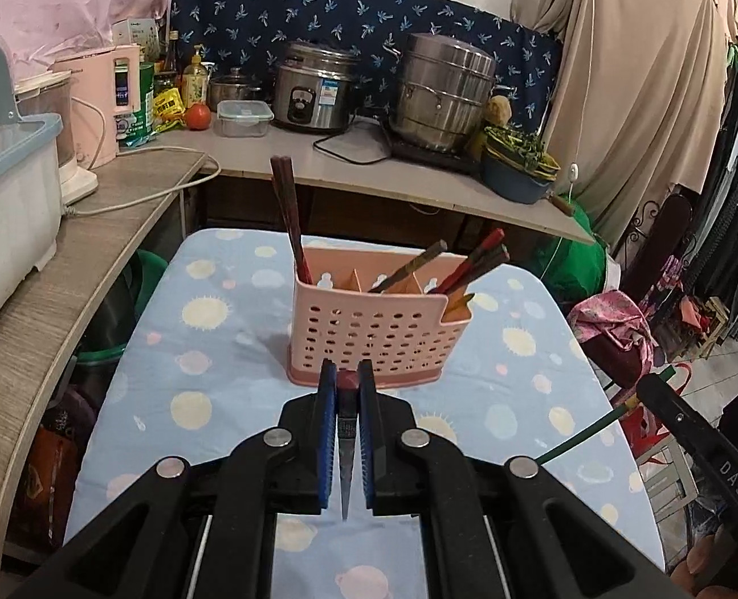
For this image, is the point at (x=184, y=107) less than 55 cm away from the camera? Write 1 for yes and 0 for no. 0
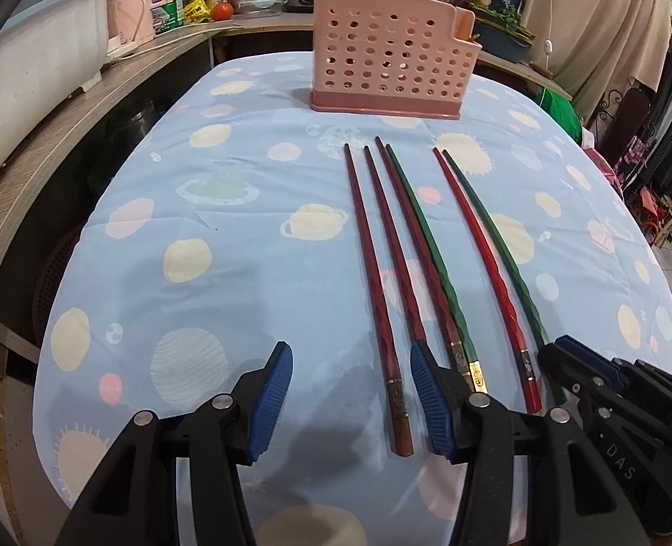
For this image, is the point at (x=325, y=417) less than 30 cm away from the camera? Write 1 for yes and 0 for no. 1
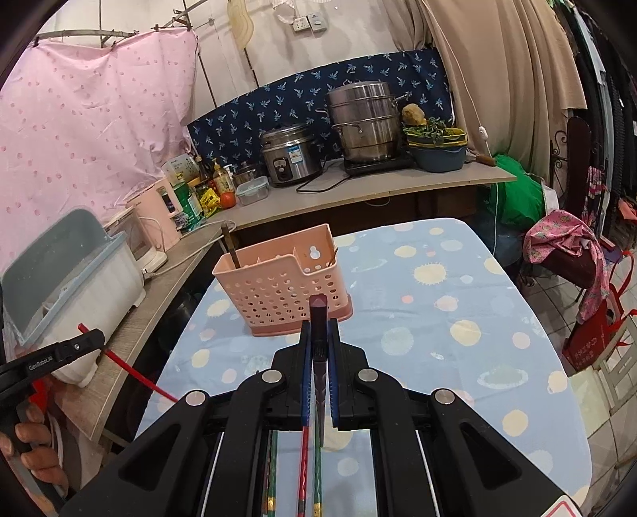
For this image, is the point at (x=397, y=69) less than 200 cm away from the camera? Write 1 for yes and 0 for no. 1
